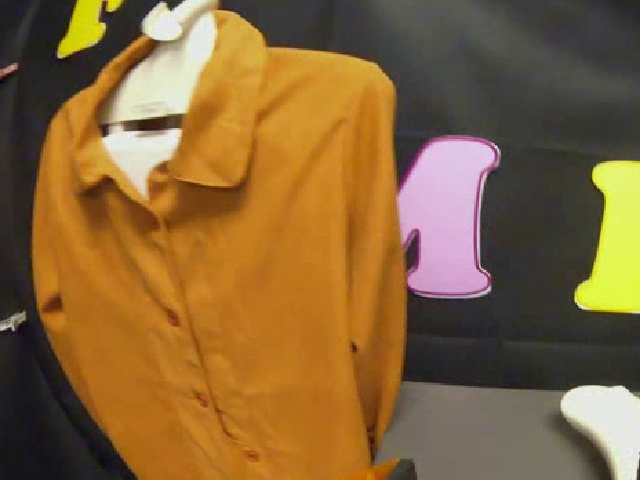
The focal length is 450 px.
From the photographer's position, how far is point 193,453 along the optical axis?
1.484 feet

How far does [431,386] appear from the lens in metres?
0.487

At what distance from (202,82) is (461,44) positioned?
48.4 cm

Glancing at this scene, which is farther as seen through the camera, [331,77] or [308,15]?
[308,15]

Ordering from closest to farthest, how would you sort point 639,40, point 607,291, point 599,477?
point 599,477 → point 639,40 → point 607,291

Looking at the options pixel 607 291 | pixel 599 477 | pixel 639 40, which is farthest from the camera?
pixel 607 291

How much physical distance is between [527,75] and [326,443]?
25.58 inches

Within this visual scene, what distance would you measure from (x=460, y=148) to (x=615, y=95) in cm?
27.8

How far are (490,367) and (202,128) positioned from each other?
757 mm

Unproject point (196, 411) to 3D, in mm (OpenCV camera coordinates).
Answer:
(-145, 188, 430)

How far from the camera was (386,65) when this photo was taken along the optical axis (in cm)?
69.2

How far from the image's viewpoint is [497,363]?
814 millimetres

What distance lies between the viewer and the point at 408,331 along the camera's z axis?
0.849 meters

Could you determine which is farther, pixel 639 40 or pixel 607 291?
pixel 607 291

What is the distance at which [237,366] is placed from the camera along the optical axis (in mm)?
395

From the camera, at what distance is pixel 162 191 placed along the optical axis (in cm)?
36.9

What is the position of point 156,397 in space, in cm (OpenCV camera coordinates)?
(-19.7, 17.7, 44.5)

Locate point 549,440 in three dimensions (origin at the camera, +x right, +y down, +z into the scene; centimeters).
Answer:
(20.1, 22.3, 34.8)

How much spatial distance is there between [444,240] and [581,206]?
0.248m

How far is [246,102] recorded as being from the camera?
0.338 metres

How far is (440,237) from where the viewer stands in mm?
765

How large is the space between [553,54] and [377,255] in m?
0.531

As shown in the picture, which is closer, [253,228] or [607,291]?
[253,228]
